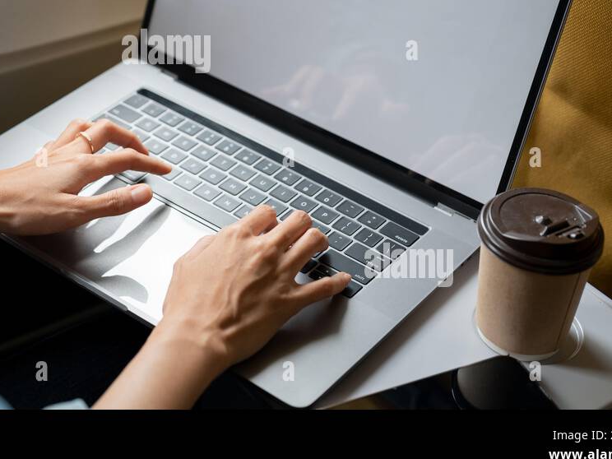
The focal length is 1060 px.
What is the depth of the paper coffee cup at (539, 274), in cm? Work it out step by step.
Endpoints: (536, 188), (536, 360)
Real size ~ 12.9 cm
Apparent size = 360 - 188 = 172 px
Distance = focal length * real size / apparent size = 1060 * 12.9 / 172 = 79.5 cm
